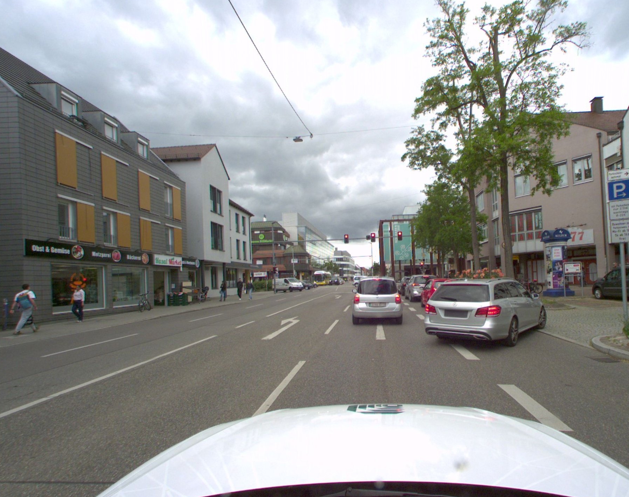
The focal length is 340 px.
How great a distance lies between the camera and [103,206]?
19700mm

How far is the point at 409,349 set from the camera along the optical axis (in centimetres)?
672

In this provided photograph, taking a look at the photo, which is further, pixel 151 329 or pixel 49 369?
pixel 151 329

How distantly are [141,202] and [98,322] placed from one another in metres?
8.46

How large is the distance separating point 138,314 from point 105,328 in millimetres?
4889

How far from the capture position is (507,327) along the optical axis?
6.46 metres

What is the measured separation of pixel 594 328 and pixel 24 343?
1629 centimetres

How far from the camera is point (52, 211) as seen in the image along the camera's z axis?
1687 cm

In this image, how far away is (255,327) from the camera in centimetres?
1079

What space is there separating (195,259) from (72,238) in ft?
33.6

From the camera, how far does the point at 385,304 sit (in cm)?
1048

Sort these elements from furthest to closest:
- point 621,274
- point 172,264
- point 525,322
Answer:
1. point 172,264
2. point 621,274
3. point 525,322

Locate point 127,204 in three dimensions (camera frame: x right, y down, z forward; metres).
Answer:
(-10.17, -2.29, 21.37)

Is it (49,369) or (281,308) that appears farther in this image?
(281,308)

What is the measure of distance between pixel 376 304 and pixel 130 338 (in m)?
7.04

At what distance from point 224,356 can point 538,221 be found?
1225 inches

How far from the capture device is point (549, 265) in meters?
18.9

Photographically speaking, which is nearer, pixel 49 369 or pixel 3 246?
pixel 49 369

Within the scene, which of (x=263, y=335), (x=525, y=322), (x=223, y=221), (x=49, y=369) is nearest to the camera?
(x=49, y=369)

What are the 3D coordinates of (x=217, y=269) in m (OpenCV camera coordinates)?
(-9.74, 2.28, 37.75)

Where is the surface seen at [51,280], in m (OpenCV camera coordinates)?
(-10.88, 1.46, 16.44)

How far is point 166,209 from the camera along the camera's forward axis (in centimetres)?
2547

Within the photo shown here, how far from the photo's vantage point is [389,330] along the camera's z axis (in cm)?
937
